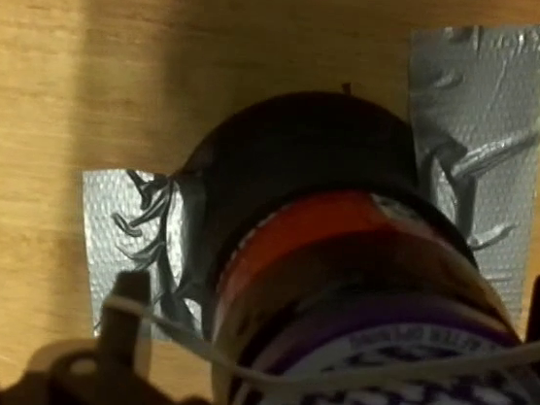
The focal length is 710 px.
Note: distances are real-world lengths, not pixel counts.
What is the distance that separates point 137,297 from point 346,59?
13.6cm

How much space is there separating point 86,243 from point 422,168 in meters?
0.127

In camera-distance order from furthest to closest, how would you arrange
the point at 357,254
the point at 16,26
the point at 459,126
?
the point at 459,126 → the point at 16,26 → the point at 357,254

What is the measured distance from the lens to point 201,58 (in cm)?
24.5

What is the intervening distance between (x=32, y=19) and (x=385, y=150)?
0.127 metres

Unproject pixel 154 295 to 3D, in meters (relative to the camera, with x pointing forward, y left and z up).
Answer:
(0.272, 0.045, -0.036)

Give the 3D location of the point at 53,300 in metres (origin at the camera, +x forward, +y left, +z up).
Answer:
(0.271, 0.084, -0.038)

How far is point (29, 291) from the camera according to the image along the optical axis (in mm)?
269

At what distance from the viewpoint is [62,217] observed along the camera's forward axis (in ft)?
0.854

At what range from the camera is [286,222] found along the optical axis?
196 millimetres

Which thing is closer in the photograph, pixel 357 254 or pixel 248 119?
pixel 357 254

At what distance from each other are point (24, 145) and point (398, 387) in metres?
0.164

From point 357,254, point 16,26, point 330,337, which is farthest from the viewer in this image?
point 16,26

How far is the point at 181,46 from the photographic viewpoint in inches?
9.58

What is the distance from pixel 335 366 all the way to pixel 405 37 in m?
0.138

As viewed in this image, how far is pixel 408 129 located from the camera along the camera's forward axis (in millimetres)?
258

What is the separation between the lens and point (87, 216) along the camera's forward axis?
26.0 cm

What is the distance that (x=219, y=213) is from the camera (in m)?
0.229

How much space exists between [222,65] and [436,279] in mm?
117

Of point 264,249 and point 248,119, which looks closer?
point 264,249

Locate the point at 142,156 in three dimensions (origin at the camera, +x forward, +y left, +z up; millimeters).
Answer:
(255, 46, 17)

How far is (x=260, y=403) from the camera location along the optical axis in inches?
6.04
